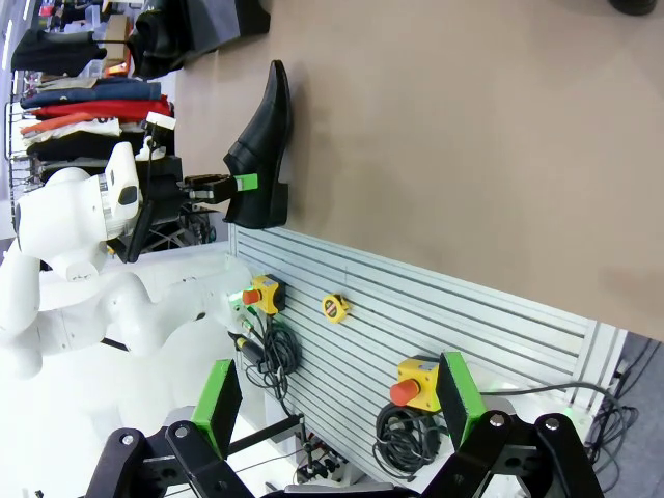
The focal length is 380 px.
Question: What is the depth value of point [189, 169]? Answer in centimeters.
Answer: Maybe 97.1 cm.

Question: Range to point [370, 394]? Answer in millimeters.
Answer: Around 781 mm.

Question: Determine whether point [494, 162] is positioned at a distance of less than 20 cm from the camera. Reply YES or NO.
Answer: NO

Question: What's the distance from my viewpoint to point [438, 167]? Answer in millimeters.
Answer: Approximately 419 mm.

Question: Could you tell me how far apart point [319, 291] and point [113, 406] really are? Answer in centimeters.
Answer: I'd say 170.0 cm.

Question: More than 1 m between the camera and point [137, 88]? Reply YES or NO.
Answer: YES

